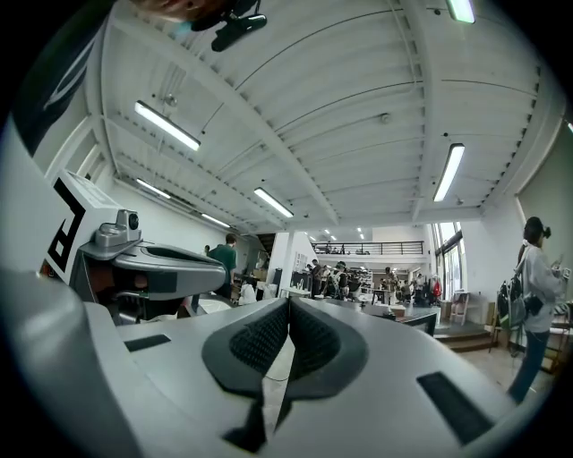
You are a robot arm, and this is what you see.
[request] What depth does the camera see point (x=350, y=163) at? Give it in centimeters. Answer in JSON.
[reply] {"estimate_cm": 202.7}
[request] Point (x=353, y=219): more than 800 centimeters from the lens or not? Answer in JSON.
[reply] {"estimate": false}
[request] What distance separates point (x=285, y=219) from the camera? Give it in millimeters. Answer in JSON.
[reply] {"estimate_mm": 4784}
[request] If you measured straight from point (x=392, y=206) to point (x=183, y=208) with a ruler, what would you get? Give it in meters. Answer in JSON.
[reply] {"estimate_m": 6.782}
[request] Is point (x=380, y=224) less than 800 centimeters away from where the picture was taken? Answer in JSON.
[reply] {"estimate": true}
